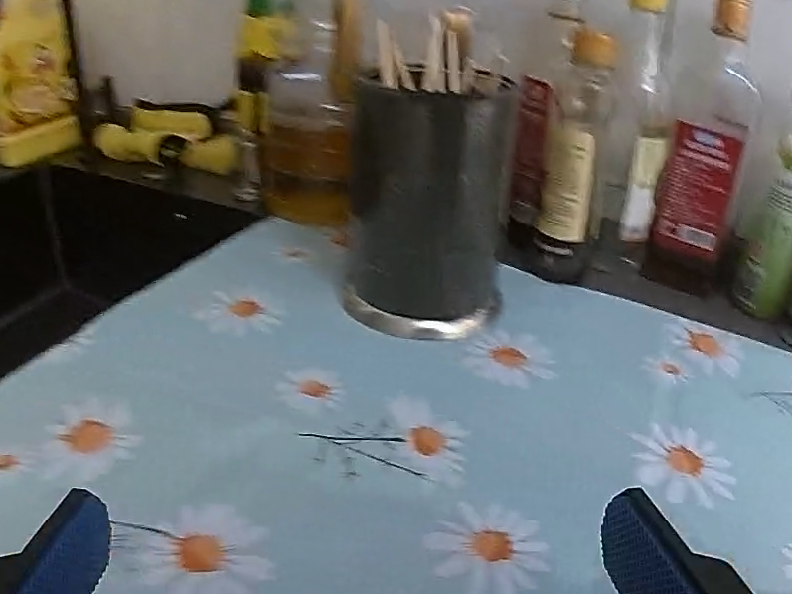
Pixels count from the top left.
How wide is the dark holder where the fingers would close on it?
3.8 inches.
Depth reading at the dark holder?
14.4 inches.
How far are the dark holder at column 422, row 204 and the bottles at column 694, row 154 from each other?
9.6 inches.
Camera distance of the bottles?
16.5 inches.
